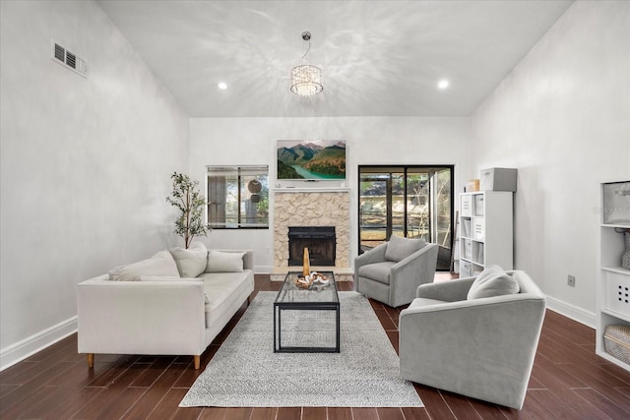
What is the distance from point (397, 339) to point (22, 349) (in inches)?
130

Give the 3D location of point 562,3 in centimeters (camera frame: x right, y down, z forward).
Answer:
(286, -239, 362)

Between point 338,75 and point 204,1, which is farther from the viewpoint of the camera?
point 338,75

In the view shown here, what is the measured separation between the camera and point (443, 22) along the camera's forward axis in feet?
13.0

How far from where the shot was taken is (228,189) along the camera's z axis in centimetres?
640

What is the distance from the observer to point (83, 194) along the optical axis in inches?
137

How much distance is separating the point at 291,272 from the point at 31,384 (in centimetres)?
241

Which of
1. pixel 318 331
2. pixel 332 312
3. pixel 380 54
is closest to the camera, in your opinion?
pixel 318 331

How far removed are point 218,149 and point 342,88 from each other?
2708 mm

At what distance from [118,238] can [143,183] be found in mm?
957

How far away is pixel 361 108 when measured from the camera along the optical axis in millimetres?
5914

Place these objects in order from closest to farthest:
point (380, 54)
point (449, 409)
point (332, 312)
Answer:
point (449, 409)
point (332, 312)
point (380, 54)

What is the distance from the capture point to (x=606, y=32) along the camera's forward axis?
3182mm

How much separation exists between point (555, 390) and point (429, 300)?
992 millimetres

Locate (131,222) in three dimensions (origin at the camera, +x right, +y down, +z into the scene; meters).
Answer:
(-2.56, 0.18, 4.38)

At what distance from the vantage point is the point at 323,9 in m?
3.79

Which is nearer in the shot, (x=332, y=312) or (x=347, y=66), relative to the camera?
(x=332, y=312)

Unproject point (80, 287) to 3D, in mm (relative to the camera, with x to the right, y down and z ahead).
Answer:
(-1819, 603, 2428)

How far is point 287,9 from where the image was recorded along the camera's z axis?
12.5 ft

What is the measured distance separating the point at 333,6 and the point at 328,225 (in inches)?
142

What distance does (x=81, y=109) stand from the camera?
3.45 m

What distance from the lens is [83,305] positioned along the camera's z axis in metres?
2.44

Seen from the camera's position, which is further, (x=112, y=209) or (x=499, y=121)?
(x=499, y=121)
